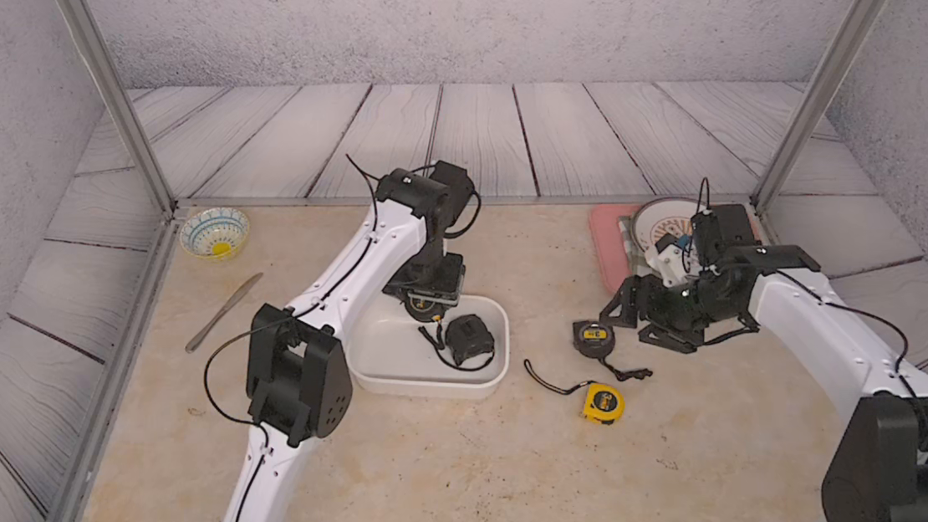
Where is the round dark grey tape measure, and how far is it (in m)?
(594, 340), 0.993 m
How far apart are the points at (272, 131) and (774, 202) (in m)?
0.982
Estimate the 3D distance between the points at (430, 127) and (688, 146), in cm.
48.8
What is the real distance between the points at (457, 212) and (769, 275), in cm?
36.4
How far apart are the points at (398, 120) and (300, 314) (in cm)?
61.5
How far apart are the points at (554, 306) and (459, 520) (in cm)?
39.4
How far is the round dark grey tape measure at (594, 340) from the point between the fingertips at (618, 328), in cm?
11.4
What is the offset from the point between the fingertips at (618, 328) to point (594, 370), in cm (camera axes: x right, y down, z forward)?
-0.6, 8.0, 11.0
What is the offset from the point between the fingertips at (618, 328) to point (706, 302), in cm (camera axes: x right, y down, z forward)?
5.9, -4.9, -14.8
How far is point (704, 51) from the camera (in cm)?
103.8
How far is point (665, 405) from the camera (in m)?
0.955
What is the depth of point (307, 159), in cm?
120.6
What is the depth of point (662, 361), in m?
1.006
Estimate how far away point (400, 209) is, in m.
0.697
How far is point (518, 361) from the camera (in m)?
1.009
